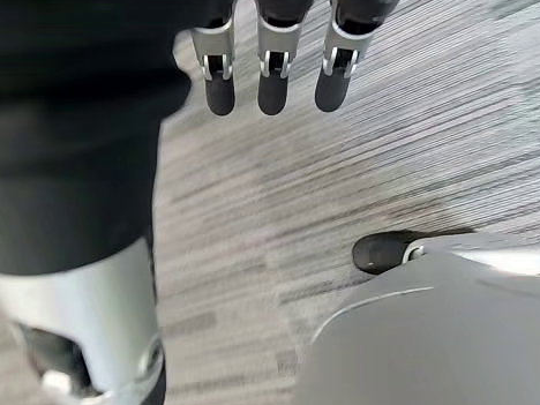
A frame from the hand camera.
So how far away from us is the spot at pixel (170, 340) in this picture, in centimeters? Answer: About 65.2 cm from the camera.
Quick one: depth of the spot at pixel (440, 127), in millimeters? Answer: Approximately 527 mm.
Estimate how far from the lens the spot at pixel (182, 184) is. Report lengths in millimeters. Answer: Estimated at 637 mm.
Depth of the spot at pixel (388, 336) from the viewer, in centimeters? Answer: It's about 17.7 cm away.
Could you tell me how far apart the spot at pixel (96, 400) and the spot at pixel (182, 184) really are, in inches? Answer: Best guess: 22.6 in.
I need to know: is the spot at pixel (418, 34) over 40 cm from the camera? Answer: yes
